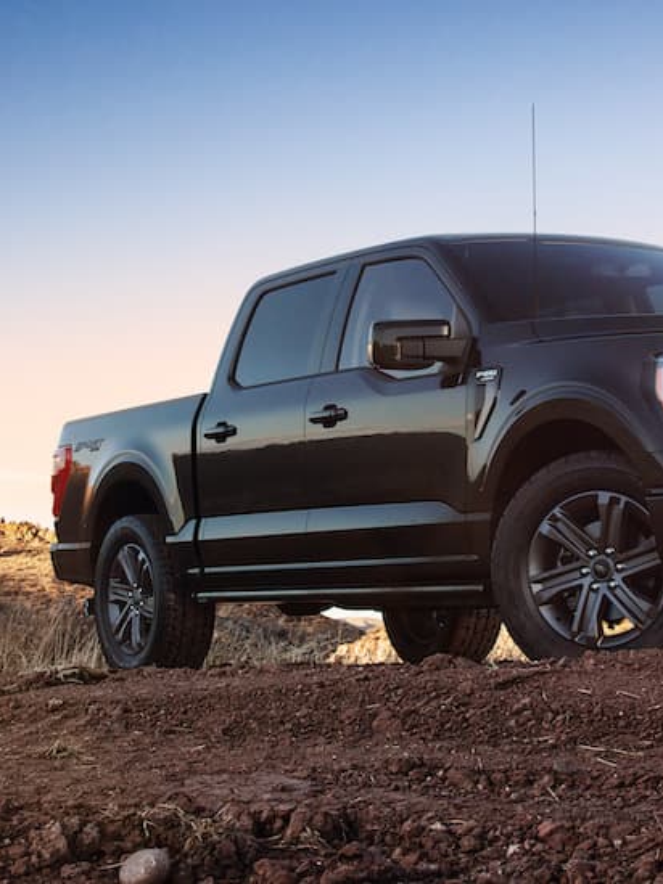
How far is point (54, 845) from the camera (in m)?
4.379
